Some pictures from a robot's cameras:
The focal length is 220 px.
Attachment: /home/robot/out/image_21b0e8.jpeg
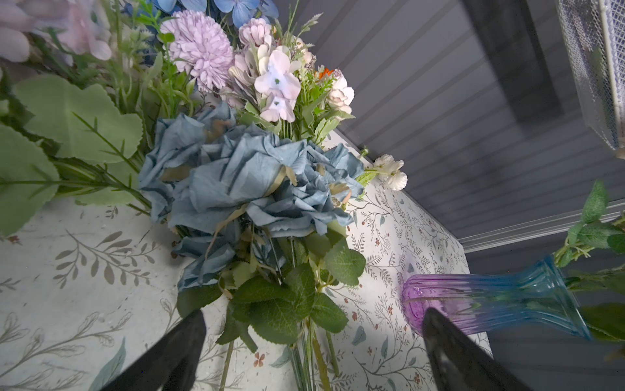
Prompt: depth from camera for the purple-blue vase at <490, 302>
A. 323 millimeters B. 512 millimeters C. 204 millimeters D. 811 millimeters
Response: A. 323 millimeters

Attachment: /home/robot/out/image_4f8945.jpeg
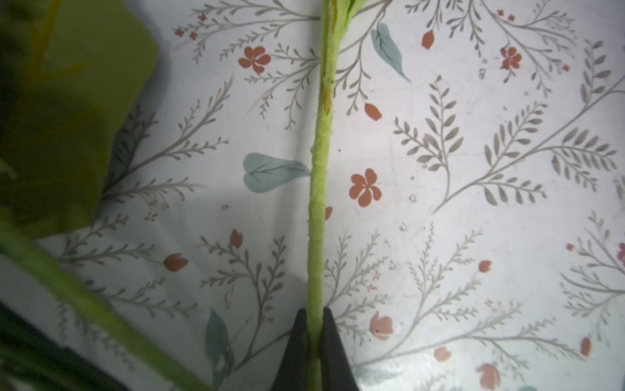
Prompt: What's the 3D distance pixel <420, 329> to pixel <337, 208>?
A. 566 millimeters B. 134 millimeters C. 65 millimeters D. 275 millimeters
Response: C. 65 millimeters

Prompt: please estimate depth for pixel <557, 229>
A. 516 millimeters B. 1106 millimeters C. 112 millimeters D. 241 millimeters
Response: C. 112 millimeters

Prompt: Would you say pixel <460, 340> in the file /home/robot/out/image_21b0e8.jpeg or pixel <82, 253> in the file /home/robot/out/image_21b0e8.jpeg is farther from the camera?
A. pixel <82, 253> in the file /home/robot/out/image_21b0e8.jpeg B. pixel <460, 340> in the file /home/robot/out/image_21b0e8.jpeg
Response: A. pixel <82, 253> in the file /home/robot/out/image_21b0e8.jpeg

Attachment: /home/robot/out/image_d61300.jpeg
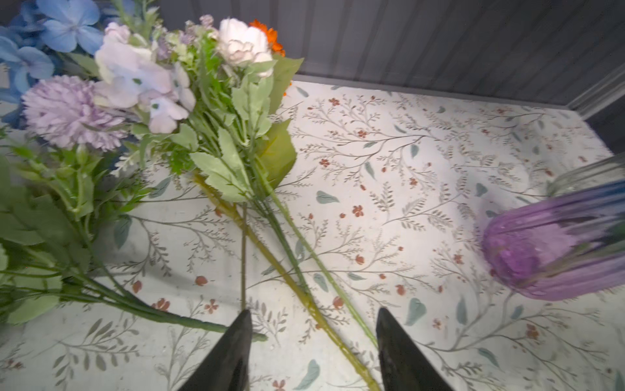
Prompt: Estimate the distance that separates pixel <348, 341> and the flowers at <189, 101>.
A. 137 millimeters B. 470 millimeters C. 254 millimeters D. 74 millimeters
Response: C. 254 millimeters

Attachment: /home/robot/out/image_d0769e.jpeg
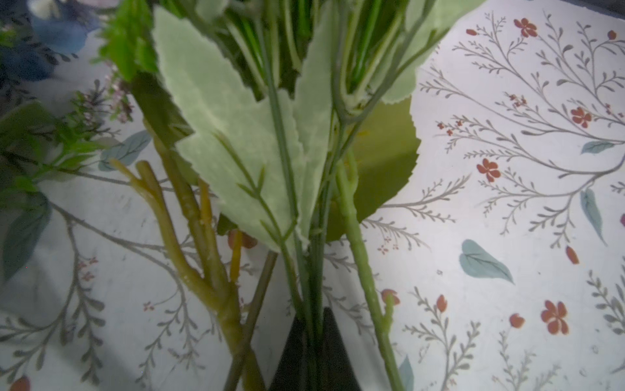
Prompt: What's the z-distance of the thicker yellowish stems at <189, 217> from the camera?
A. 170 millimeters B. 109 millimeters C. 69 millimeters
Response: B. 109 millimeters

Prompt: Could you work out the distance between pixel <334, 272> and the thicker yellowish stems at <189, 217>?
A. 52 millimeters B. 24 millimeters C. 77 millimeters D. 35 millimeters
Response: C. 77 millimeters

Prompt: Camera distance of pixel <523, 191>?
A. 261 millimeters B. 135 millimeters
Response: B. 135 millimeters

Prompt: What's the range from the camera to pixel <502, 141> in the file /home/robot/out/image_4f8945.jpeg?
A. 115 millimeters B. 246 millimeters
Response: A. 115 millimeters

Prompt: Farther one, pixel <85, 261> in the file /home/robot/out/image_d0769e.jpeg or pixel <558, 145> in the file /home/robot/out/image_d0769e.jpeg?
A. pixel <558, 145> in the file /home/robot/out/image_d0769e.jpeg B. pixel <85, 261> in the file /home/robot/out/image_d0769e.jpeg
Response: A. pixel <558, 145> in the file /home/robot/out/image_d0769e.jpeg

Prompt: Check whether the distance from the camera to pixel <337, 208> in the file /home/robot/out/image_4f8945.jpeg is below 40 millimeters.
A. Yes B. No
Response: B. No

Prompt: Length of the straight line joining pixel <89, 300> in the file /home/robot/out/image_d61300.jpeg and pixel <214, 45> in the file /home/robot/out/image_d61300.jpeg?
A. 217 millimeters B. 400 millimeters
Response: A. 217 millimeters

